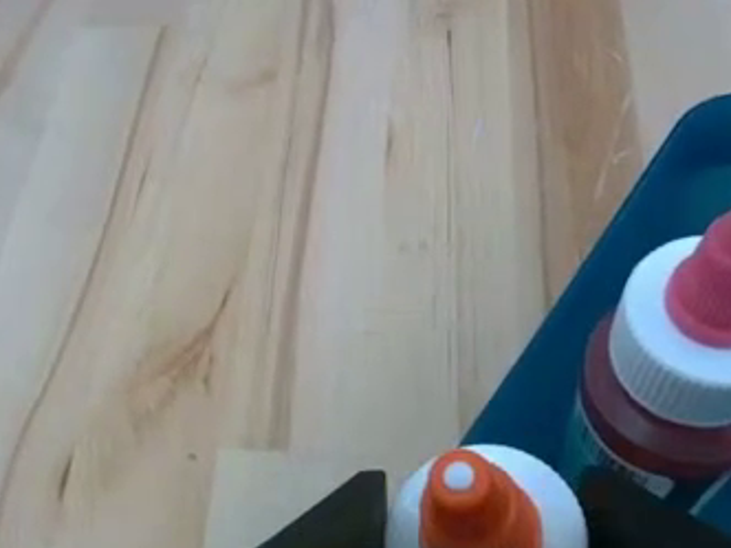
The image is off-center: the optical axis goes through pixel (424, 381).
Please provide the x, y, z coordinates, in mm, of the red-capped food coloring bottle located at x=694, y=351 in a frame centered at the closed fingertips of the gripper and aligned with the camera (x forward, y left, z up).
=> (-10, -28, 23)
